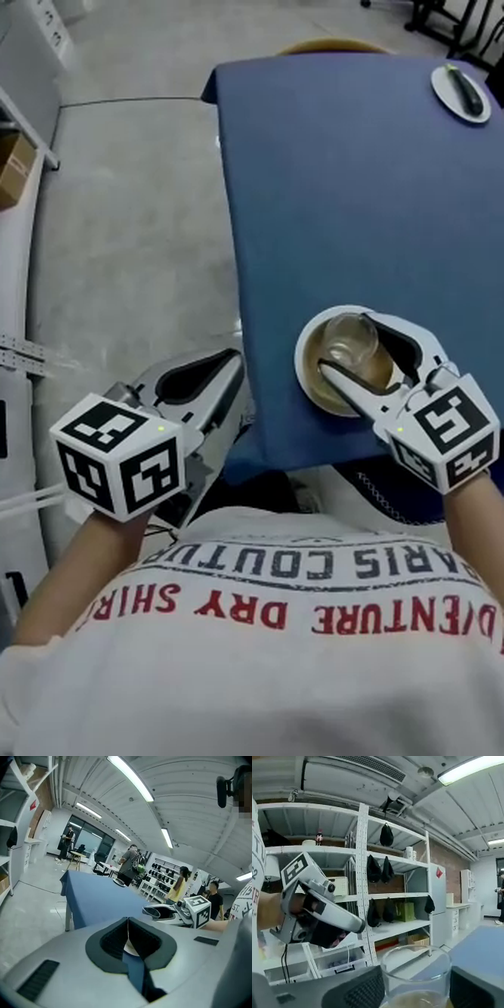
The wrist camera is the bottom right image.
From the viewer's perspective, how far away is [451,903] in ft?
7.779

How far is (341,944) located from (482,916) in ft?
16.183

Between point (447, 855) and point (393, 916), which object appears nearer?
point (393, 916)

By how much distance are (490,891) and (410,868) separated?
4.076m

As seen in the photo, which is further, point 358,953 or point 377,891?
point 377,891

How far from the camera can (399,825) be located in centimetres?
231.6

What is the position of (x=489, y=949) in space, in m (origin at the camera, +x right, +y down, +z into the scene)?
(0.363, 0.219, 0.201)

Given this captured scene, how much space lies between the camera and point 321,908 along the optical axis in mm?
178

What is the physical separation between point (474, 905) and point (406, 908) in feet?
8.197

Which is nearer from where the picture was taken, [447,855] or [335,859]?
[335,859]

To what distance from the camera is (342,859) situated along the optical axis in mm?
1264

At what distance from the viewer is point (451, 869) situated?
2.983 metres

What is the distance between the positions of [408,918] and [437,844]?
2.324 metres

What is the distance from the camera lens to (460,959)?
0.212m

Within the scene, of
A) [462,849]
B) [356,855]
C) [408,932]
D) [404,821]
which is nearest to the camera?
[356,855]

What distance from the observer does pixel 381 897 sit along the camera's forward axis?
3.836 ft

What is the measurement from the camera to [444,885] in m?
1.767

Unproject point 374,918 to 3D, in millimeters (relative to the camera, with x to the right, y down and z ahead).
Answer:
(-49, 338, 1037)

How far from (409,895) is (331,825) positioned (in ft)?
4.078

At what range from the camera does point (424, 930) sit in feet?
5.043

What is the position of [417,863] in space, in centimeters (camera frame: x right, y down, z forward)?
(51.0, -25.8, 144.9)

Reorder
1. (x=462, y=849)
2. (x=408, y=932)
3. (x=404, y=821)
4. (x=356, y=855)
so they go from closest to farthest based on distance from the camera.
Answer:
(x=356, y=855), (x=408, y=932), (x=404, y=821), (x=462, y=849)

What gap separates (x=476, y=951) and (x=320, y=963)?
1.499m
